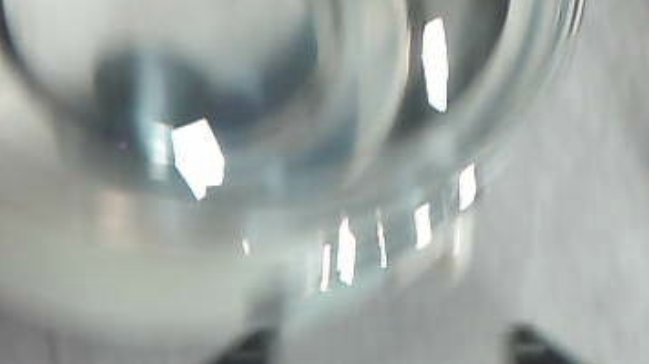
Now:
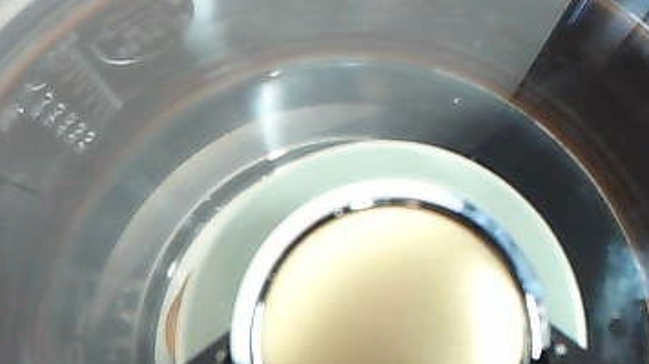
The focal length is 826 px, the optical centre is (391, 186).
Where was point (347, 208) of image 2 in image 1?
out of view
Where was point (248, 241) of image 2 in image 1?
out of view
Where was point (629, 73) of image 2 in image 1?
out of view
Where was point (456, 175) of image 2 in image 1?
out of view
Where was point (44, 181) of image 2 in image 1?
out of view
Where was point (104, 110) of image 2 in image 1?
out of view
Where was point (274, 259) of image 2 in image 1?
out of view
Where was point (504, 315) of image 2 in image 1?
out of view
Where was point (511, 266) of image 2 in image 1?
out of view
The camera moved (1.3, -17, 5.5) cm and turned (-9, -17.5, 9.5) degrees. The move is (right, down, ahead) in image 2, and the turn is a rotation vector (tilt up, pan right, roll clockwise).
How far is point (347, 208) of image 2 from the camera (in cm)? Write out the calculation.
Same point in image 1: out of view, so can't triangulate
Depth ≈ 11.2 cm
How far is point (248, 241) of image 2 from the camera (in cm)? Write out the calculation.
Same point in image 1: out of view, so can't triangulate
Depth ≈ 12.9 cm
